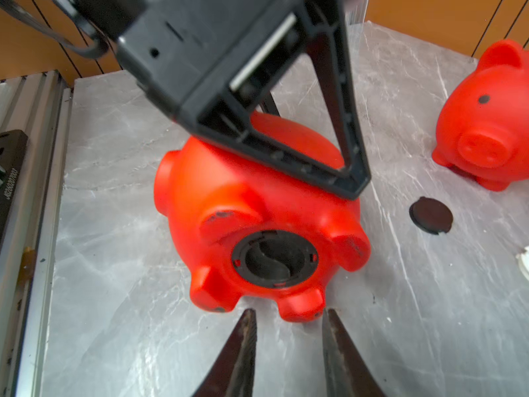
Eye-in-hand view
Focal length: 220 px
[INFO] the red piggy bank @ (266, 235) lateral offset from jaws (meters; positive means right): -0.011
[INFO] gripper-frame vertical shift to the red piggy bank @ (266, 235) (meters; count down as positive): -0.027
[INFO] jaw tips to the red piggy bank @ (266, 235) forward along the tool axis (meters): 0.020
